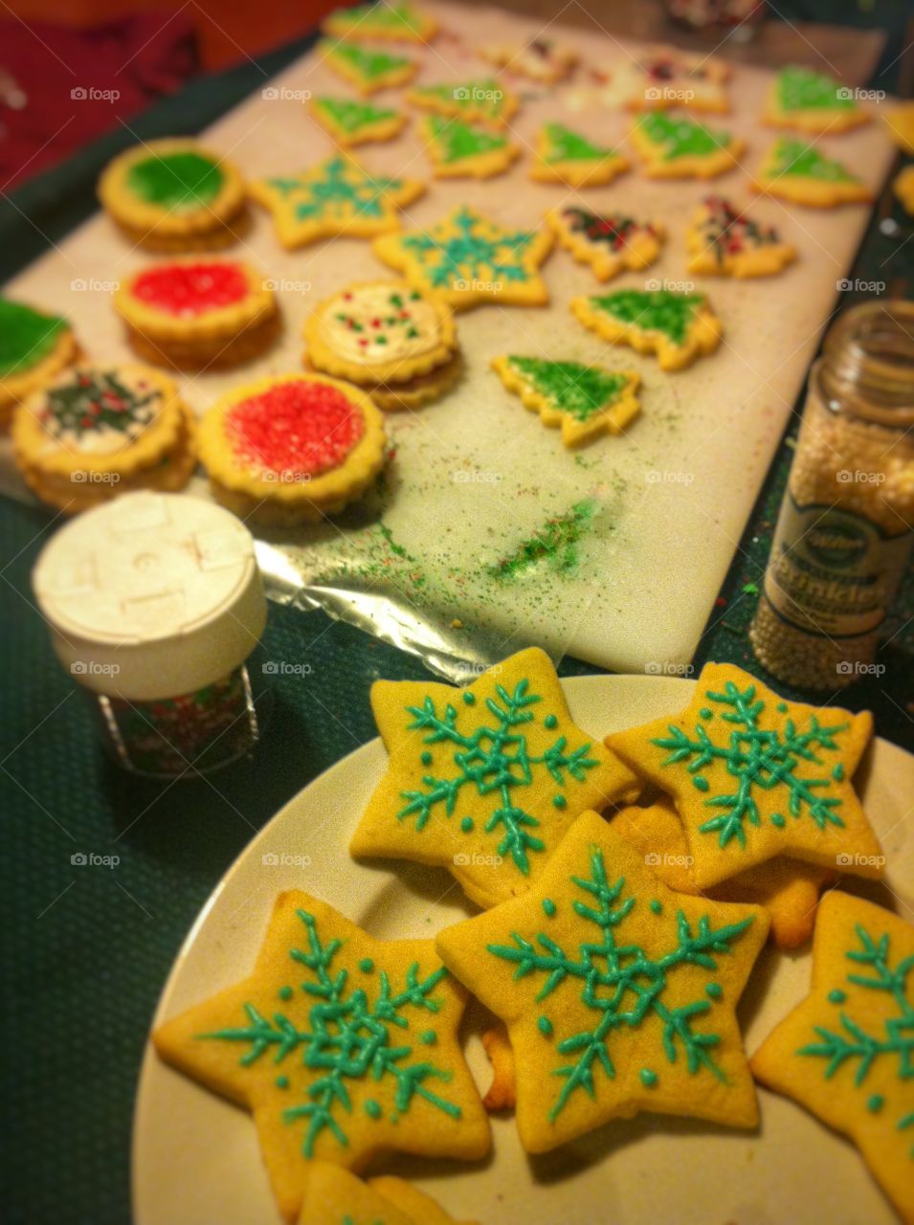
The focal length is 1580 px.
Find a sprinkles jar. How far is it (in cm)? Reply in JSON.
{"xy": [158, 628], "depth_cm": 38.2}
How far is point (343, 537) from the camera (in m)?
0.48
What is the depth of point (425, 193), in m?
0.61
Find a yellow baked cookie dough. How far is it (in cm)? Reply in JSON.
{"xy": [653, 322], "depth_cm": 53.6}
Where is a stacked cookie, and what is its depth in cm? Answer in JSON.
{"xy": [103, 435], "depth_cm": 48.6}
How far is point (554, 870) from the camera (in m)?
0.38
